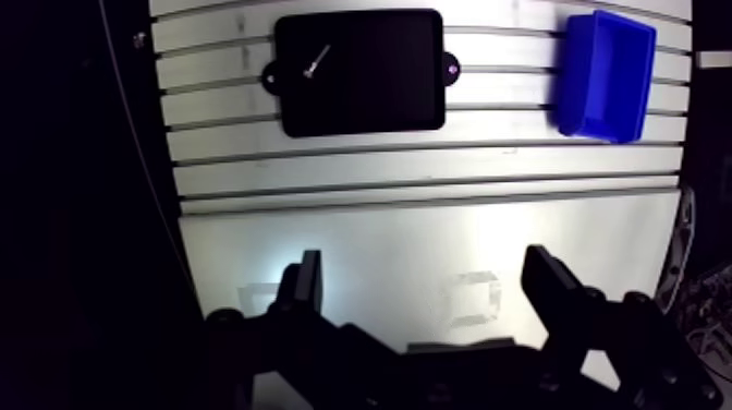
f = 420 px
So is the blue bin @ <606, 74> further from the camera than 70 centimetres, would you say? no
